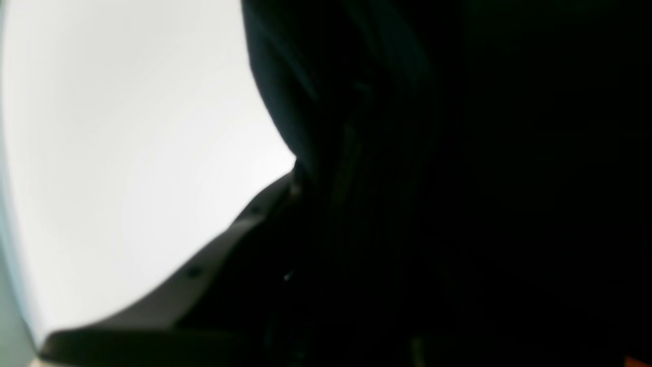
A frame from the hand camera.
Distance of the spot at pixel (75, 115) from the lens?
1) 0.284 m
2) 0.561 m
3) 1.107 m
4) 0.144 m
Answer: 4
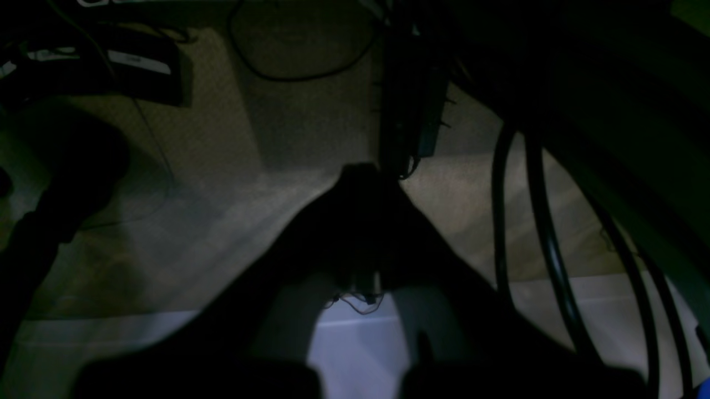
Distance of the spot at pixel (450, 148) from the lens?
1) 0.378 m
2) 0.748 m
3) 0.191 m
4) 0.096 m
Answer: 2
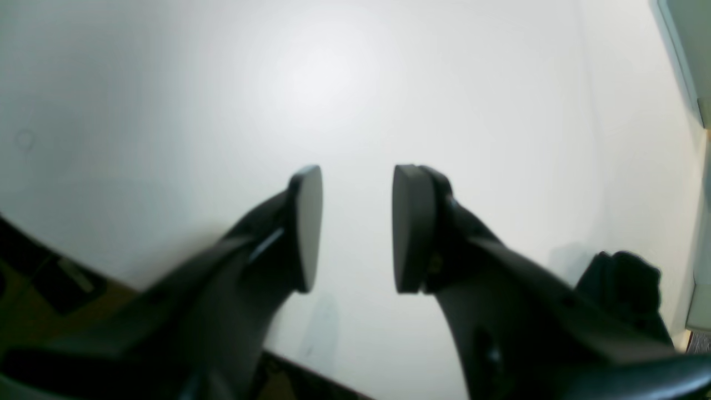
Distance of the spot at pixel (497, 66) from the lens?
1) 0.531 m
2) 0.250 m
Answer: 2
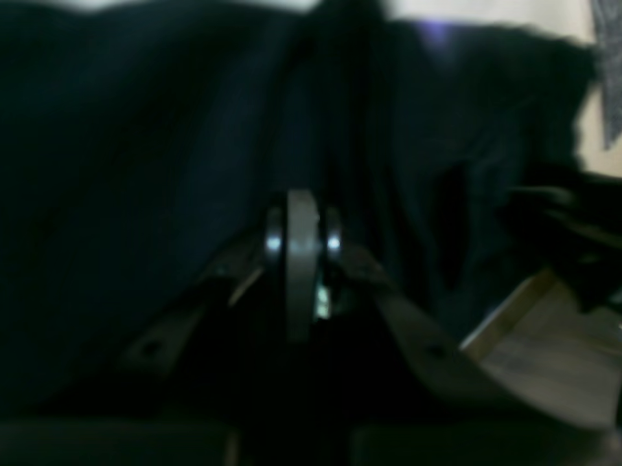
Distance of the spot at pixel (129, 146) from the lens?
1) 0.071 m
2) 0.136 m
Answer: 2
